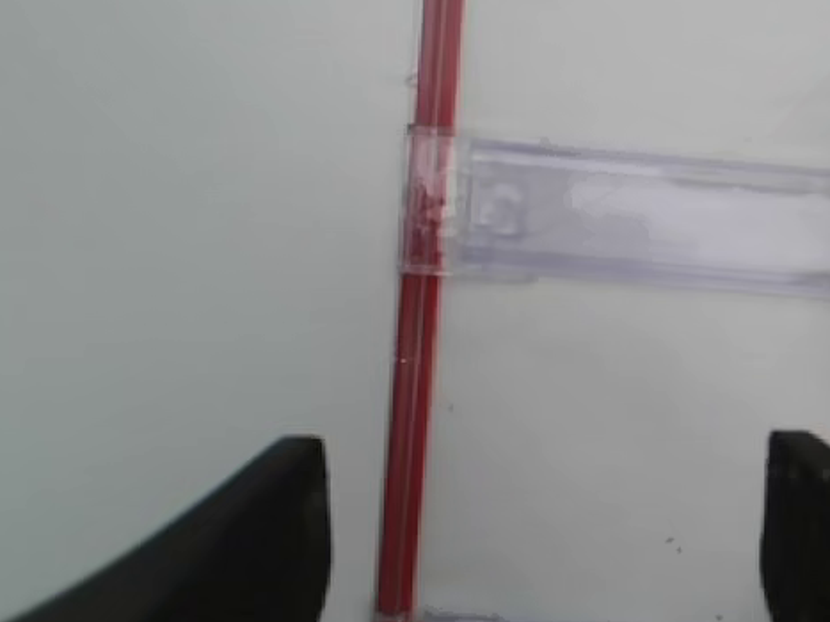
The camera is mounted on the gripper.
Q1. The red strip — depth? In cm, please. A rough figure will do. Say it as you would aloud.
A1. Twenty-four centimetres

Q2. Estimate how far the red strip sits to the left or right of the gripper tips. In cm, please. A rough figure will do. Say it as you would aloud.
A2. Left three centimetres

